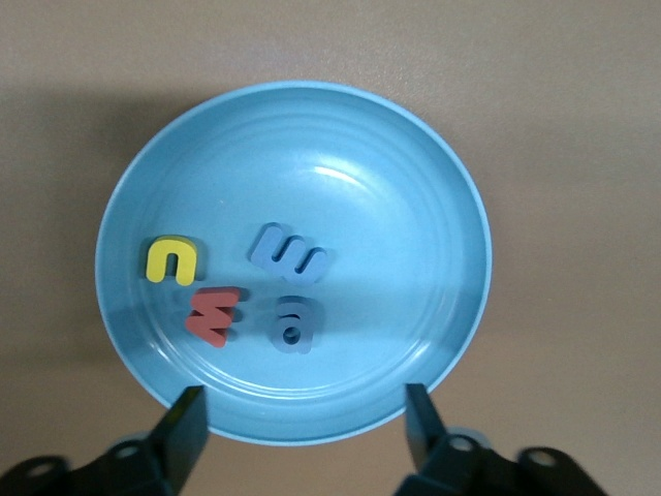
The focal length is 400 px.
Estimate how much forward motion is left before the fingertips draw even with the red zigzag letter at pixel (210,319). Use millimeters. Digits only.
55

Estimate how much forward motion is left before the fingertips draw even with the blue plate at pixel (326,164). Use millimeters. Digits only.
51

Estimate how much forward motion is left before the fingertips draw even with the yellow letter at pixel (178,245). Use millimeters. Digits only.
44

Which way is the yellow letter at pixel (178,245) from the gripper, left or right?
left

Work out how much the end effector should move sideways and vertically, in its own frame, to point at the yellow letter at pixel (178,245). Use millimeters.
66 left, then 57 up

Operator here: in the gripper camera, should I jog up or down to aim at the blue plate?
up

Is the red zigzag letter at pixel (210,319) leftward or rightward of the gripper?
left

